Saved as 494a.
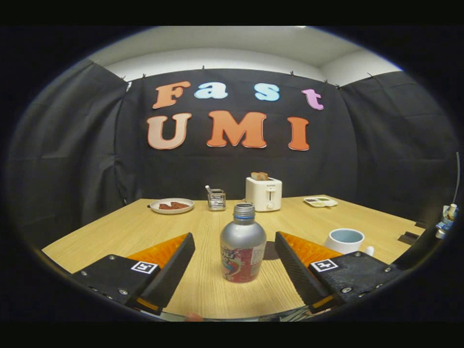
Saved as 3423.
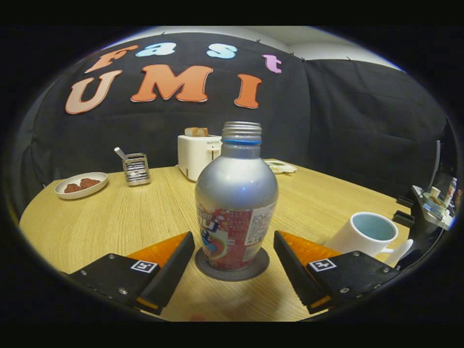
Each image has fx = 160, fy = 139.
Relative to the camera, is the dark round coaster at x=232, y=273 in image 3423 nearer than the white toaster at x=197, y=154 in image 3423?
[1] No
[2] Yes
2
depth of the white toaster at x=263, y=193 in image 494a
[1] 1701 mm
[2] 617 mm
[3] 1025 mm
2
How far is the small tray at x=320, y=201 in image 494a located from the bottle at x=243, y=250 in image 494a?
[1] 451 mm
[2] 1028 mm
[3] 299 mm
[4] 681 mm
4
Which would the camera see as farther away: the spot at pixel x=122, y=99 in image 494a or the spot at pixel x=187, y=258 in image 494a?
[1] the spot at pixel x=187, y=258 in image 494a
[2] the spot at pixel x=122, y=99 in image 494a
2
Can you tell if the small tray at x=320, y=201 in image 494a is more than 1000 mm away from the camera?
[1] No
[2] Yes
1
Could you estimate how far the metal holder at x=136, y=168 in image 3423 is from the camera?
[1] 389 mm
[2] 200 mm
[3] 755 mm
1
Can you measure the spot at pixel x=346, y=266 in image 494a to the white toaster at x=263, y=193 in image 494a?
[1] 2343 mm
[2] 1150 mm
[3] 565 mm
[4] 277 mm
3
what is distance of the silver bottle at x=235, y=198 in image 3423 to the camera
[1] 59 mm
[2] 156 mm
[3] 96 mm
3
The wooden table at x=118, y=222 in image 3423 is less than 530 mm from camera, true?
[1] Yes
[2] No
1
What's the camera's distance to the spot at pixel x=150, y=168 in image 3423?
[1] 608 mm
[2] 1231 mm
1
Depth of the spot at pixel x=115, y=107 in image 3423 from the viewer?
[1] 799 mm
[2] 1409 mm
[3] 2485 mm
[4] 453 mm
4
